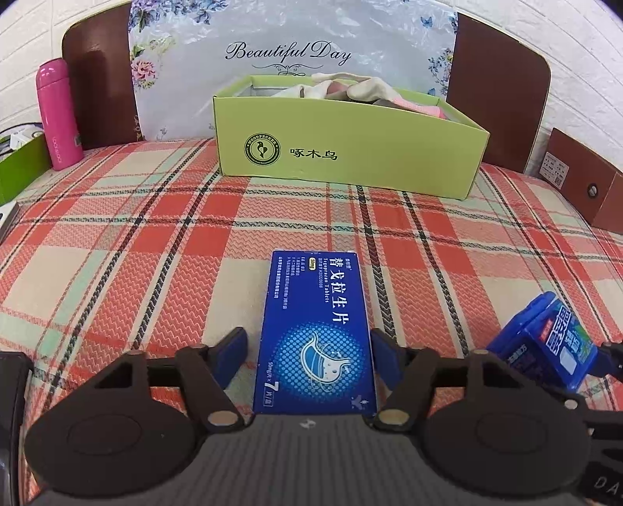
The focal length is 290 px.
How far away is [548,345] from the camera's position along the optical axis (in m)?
0.102

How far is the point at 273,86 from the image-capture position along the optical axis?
0.353 metres

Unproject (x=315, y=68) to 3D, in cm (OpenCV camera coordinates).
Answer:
(1.1, -27.2, 33.8)

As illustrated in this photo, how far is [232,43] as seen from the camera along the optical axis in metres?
0.306

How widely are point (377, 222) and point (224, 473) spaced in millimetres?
234

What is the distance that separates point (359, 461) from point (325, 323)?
0.310 ft

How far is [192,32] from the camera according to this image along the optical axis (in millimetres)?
287

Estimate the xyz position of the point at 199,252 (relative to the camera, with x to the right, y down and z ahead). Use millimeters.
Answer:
(-82, -8, 210)

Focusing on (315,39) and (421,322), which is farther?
(315,39)

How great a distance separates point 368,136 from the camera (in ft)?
0.826

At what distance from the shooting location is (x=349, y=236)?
0.231 m

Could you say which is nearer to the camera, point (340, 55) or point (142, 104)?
point (340, 55)

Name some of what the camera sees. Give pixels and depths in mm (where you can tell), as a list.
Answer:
- green cardboard box [343,155]: 269 mm
- flat blue medicine box [316,331]: 138 mm
- pink bottle [58,113]

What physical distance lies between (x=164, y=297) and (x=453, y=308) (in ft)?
0.656

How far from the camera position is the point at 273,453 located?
0.050 metres

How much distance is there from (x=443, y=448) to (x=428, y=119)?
26.9cm

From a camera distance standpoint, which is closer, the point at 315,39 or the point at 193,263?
the point at 193,263

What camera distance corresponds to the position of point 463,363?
86 mm
